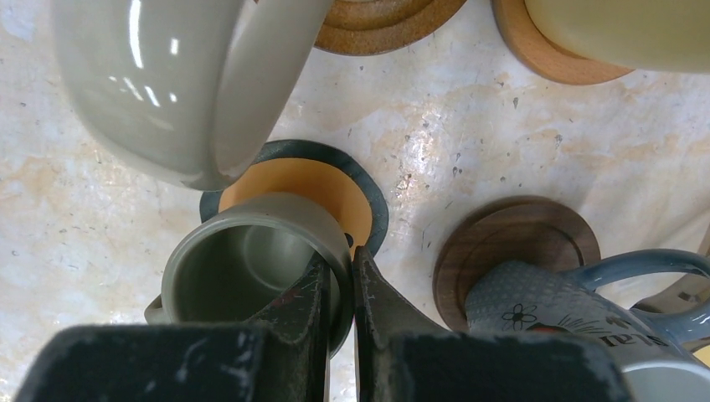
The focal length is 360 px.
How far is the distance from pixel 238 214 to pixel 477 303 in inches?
4.82

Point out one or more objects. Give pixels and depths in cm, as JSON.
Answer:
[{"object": "light coaster", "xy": [544, 54], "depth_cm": 15.6}, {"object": "large cream mug", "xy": [167, 84], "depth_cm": 4.0}, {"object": "blue-grey flowered mug", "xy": [544, 310], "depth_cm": 13.4}, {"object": "small grey mug", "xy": [242, 268], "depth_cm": 16.1}, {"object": "yellow mug", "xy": [619, 33], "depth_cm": 10.4}, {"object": "dark coaster", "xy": [519, 239], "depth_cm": 18.5}]

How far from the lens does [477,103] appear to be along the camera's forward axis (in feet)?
0.55

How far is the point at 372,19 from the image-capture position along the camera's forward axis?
0.15 m

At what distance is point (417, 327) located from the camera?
7.3cm

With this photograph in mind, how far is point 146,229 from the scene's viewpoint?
18.1 centimetres

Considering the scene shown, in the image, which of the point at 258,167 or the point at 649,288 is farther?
the point at 649,288

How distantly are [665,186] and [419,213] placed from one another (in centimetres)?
12.9

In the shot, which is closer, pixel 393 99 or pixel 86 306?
pixel 393 99

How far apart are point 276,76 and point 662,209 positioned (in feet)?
0.69

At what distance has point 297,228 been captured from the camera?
117 mm

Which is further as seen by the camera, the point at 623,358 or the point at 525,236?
the point at 525,236

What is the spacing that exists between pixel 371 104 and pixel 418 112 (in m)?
0.02

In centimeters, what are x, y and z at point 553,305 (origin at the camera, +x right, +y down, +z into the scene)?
(7.4, 3.8, 13.5)

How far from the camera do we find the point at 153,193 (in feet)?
0.57

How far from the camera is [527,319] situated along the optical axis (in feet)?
0.44

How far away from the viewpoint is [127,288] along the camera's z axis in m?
0.19

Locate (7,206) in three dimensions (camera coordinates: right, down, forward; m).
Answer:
(-0.169, 0.001, 0.174)
